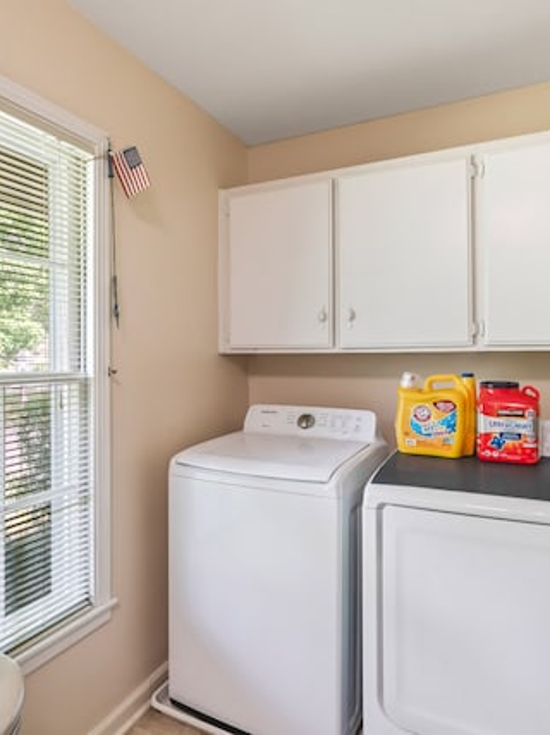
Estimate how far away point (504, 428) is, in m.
1.812
